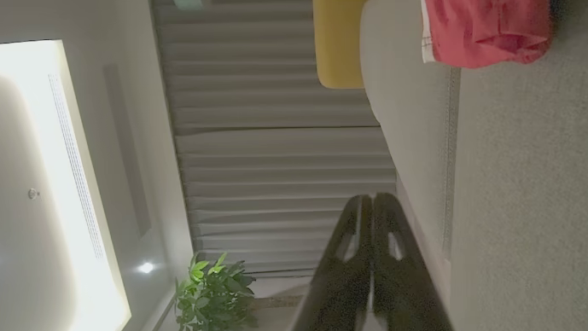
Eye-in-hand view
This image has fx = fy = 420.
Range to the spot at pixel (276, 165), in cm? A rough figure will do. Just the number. 419
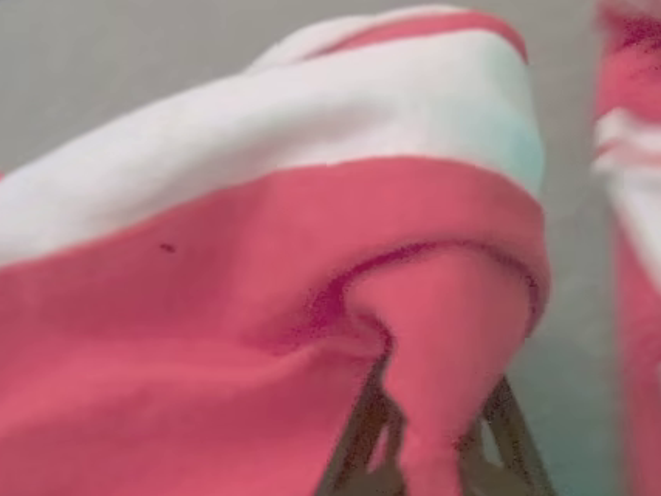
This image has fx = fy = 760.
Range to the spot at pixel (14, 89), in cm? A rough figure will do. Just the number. 26
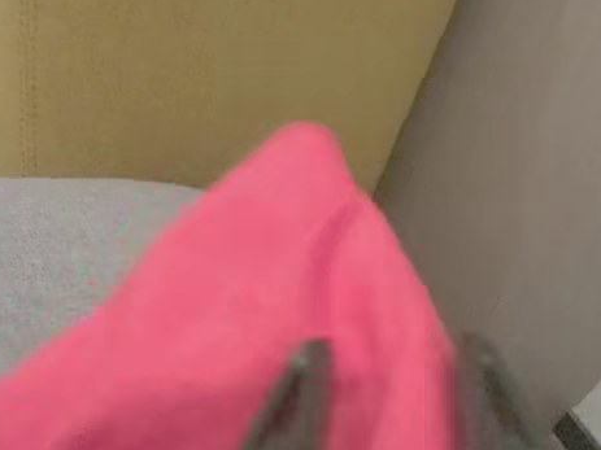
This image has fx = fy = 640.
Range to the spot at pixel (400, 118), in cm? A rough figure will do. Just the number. 52
